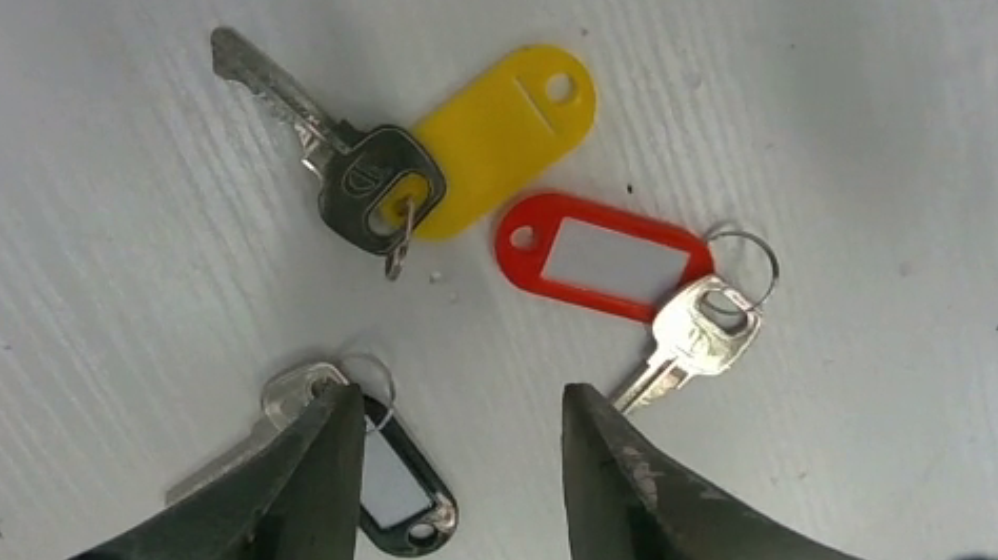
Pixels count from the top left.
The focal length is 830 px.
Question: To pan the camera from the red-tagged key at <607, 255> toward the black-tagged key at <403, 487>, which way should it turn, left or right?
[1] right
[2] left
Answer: 2

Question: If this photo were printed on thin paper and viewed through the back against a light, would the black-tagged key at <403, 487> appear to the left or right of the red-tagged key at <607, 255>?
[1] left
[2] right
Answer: 2

